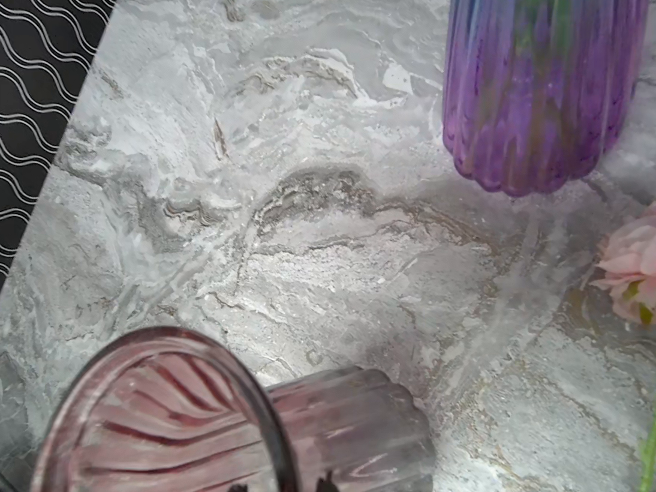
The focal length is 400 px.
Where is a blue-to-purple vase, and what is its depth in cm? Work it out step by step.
Position in the image: (542, 51)
Edge pixels: (446, 50), (639, 66)
Apparent span = √((639 - 446)² + (66 - 50)²) = 194 px
True span ≈ 10.3 cm
Distance from the camera = focal length × true span / apparent span = 400 × 10.3 / 194 = 21.2 cm
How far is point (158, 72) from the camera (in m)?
0.52
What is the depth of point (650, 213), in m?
0.22
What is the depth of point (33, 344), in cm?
49.5
